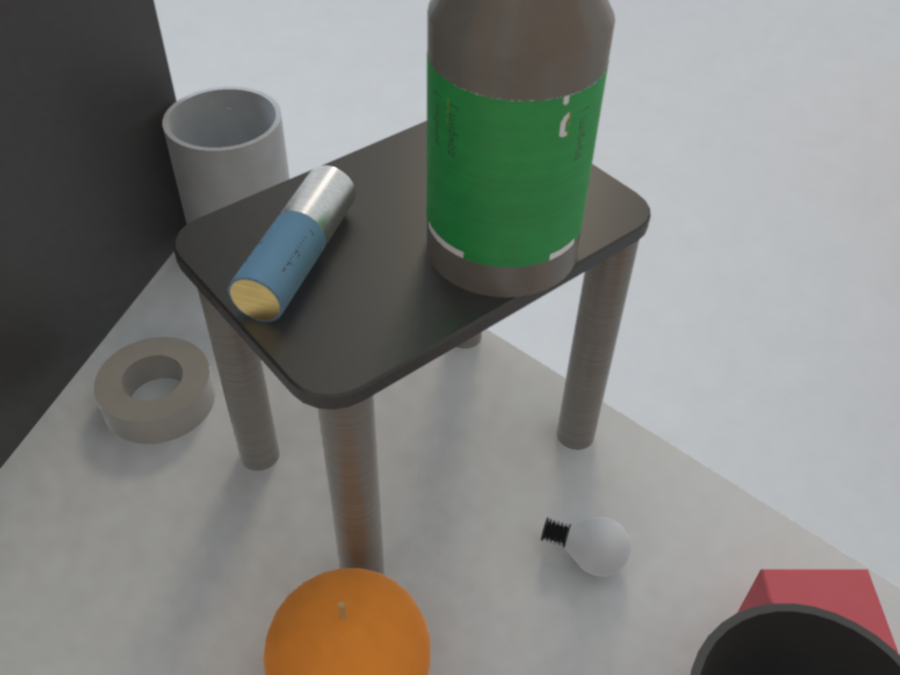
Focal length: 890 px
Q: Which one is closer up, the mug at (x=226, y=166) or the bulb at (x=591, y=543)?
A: the bulb
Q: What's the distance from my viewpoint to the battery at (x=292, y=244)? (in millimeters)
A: 322 millimeters
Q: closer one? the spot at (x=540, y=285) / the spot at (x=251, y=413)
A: the spot at (x=540, y=285)
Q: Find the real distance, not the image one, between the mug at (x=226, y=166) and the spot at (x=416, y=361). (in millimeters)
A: 248 millimeters
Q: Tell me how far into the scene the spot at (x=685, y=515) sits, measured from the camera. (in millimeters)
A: 444 millimeters
